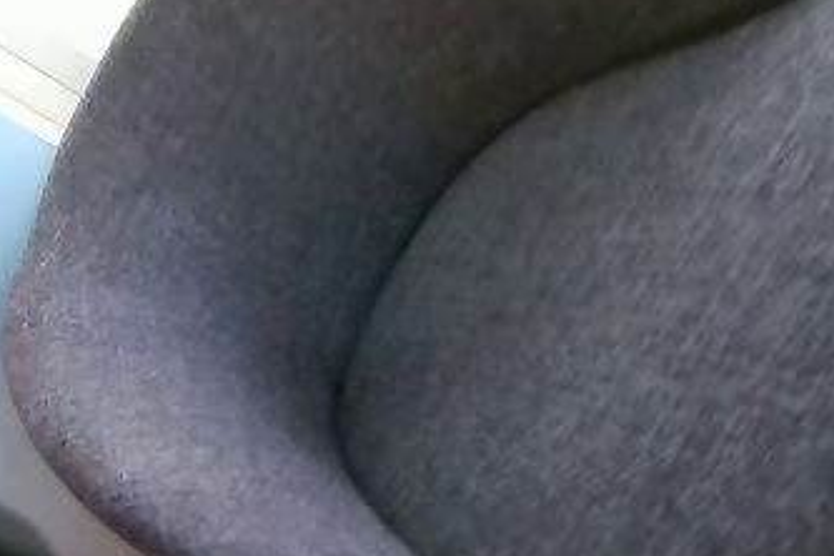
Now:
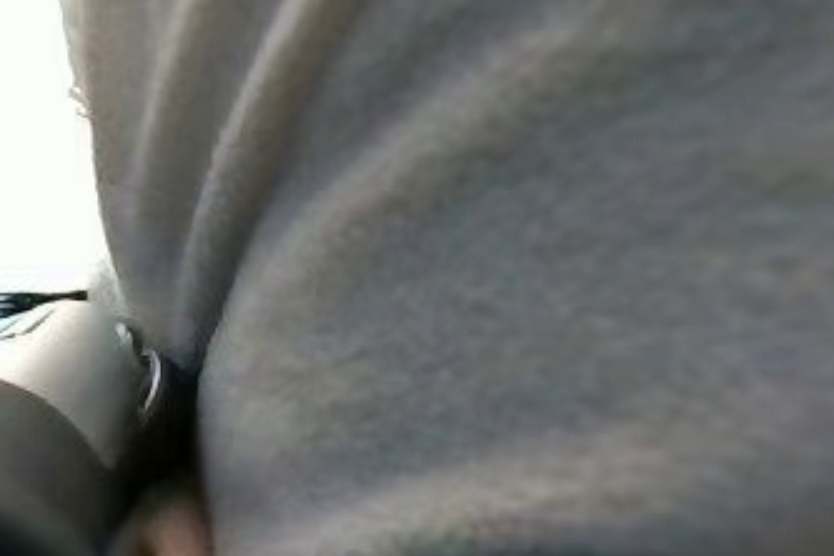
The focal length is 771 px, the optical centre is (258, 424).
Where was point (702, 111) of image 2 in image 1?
out of view
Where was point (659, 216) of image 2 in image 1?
out of view
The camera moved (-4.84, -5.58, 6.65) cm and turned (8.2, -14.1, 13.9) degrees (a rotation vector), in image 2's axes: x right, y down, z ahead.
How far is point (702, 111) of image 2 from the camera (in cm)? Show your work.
In image 1: out of view, so can't triangulate
Depth ≈ 5.9 cm
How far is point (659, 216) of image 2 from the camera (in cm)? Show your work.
In image 1: out of view, so can't triangulate
Depth ≈ 6.2 cm
